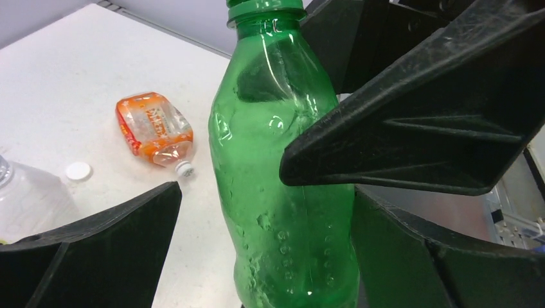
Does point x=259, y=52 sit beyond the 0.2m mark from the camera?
no

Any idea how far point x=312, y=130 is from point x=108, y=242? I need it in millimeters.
Approximately 72mm.

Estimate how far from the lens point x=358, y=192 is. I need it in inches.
It's roughly 5.0in from the lens.

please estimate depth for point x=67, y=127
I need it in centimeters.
It's about 54.3cm away.

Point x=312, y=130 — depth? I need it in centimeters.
I'd say 8.8cm.

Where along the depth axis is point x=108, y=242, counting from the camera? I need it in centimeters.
About 8.5cm.

